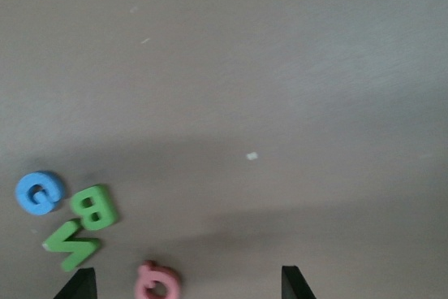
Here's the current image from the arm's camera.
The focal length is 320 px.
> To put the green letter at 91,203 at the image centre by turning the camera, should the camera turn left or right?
left
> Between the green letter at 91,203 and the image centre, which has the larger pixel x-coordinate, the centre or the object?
the centre
